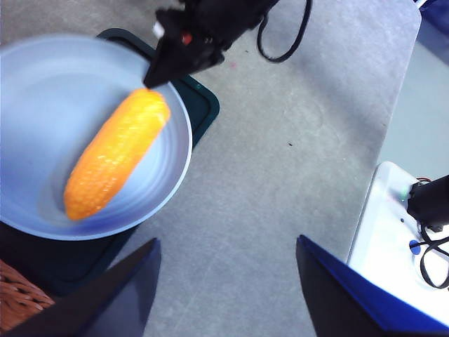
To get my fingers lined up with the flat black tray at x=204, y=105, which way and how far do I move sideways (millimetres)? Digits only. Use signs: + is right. -33
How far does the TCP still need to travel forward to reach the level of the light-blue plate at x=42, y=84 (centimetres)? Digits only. 22.9
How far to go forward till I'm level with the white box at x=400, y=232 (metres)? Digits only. 0.274
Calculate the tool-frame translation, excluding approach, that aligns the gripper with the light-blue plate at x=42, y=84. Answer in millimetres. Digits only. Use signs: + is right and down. (-191, -37)
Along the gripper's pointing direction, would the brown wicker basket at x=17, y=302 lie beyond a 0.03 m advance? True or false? True.
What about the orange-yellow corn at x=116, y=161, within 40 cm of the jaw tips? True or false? True.
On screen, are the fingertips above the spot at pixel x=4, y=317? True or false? True.
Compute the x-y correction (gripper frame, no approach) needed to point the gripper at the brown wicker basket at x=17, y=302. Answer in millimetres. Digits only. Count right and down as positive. (-144, 90)
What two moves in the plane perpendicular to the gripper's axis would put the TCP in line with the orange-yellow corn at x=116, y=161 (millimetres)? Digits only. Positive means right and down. (-102, 23)
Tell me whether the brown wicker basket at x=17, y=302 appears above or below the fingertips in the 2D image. Below.
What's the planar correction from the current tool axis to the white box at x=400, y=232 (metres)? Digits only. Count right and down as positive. (0.231, 0.163)
